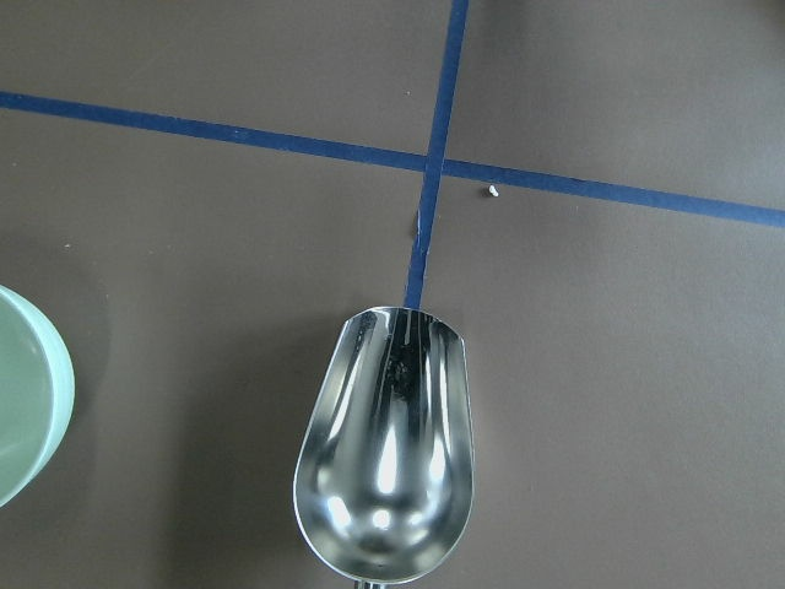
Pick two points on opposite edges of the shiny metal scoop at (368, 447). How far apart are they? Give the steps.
True size: about 9.6 cm
Endpoints: (302, 447), (472, 447)
Size in the image = 472 - 302 = 170 px
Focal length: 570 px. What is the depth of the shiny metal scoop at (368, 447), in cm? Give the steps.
Depth = focal length * true size / size in the image = 570 * 9.6 / 170 = 32.2 cm
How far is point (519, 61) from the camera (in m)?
0.347
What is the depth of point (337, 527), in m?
0.307
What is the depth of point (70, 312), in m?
0.344
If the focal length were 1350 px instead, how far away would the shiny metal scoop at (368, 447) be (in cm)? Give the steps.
Depth = focal length * true size / size in the image = 1350 * 9.6 / 170 = 76.2 cm
